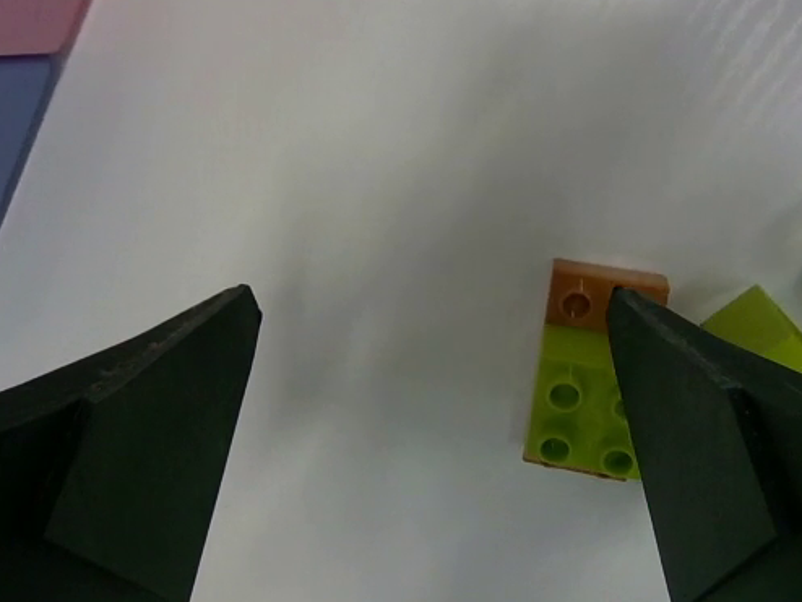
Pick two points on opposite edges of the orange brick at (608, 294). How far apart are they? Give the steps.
True span ≈ 1.8 cm
Opposite edges: (603, 332), (612, 268)
Span in pixels = √((612 − 603)² + (332 − 268)²) = 65 px
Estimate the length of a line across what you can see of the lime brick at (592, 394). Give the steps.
True span ≈ 3.6 cm
Opposite edges: (580, 471), (602, 335)
Span in pixels = √((602 − 580)² + (471 − 335)²) = 138 px
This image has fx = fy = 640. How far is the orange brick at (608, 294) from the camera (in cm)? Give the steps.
Depth = focal length × true span ÷ span in pixels = 640 × 1.8 ÷ 65 = 17.7 cm
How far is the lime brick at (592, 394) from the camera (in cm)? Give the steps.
Depth = focal length × true span ÷ span in pixels = 640 × 3.6 ÷ 138 = 16.7 cm
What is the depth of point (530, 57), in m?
0.17
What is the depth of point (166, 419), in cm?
10.4
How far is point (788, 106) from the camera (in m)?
0.16
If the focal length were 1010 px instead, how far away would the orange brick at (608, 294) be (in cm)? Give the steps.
Depth = focal length × true span ÷ span in pixels = 1010 × 1.8 ÷ 65 = 28.0 cm
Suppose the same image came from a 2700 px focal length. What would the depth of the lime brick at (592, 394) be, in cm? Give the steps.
Depth = focal length × true span ÷ span in pixels = 2700 × 3.6 ÷ 138 = 70.4 cm
